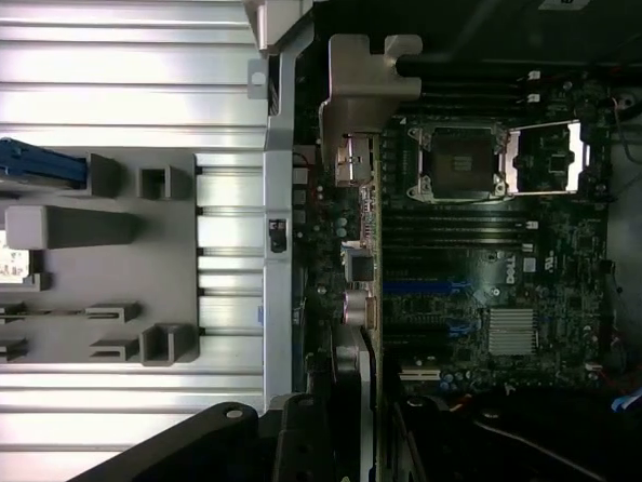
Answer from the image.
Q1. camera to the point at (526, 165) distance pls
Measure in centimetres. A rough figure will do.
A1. It's 40 centimetres away.

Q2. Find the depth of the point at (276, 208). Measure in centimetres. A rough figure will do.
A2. 25 centimetres from the camera.

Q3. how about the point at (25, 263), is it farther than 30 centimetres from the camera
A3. yes

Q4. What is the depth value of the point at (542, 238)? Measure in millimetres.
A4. Looks like 400 millimetres.

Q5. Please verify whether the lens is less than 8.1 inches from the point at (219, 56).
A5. no

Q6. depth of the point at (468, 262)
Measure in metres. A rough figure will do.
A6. Its depth is about 0.40 metres.

